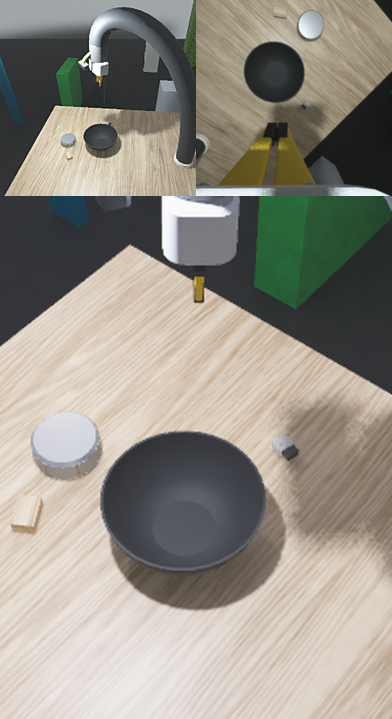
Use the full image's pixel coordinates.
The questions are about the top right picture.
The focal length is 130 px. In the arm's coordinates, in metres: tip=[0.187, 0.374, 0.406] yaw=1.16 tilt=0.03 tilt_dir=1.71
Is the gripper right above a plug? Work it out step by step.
Plug: at (306, 104)
Where the gripper would land: (283, 77)
Error right in the image ~ 0.088 m
Error up in the image ~ -0.101 m
Image right, in the arm's axes = (cos(yaw), sin(yaw)) = (cos(1.16), sin(1.16)) = (0.399, 0.917)
Image up, in the arm's axes = (-sin(yaw), cos(yaw)) = (-0.917, 0.399)
Move = error right * image right + error up * image up = 0.088 * (0.399, 0.917) + (-0.101) * (-0.917, 0.399) = (0.128, 0.040) m
New position = tip + move = (0.187, 0.374) + (0.128, 0.040) = (0.315, 0.414) m
Length of the move = sqrt(0.128**2 + 0.040**2) = 0.134 m
Lined up (within 0.02 m)? 0.134 >= 0.02, so no
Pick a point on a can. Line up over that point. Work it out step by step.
Can: at (310, 25)
Where the gripper would land: (283, 77)
Error right in the image ~ 0.085 m
Error up in the image ~ 0.166 m
Image right, in the arm's axes = (cos(yaw), sin(yaw)) = (cos(1.16), sin(1.16)) = (0.399, 0.917)
Image up, in the arm's axes = (-sin(yaw), cos(yaw)) = (-0.917, 0.399)
Move = error right * image right + error up * image up = 0.085 * (0.399, 0.917) + 0.166 * (-0.917, 0.399) = (-0.118, 0.144) m
New position = tip + move = (0.187, 0.374) + (-0.118, 0.144) = (0.069, 0.518) m
Length of the move = sqrt((-0.118)**2 + 0.144**2) = 0.186 m
Lined up before the move (within 0.02 m)? 0.186 >= 0.02, so no
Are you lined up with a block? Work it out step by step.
Block: at (280, 12)
Where the gripper would land: (283, 77)
Error right in the image ~ -0.009 m
Error up in the image ~ 0.204 m
Image right, in the arm's axes = (cos(yaw), sin(yaw)) = (cos(1.16), sin(1.16)) = (0.399, 0.917)
Image up, in the arm's axes = (-sin(yaw), cos(yaw)) = (-0.917, 0.399)
Move = error right * image right + error up * image up = -0.009 * (0.399, 0.917) + 0.204 * (-0.917, 0.399) = (-0.191, 0.073) m
New position = tip + move = (0.187, 0.374) + (-0.191, 0.073) = (-0.004, 0.447) m
Length of the move = sqrt((-0.191)**2 + 0.073**2) = 0.204 m
Lined up (within 0.02 m)? 0.204 >= 0.02, so no
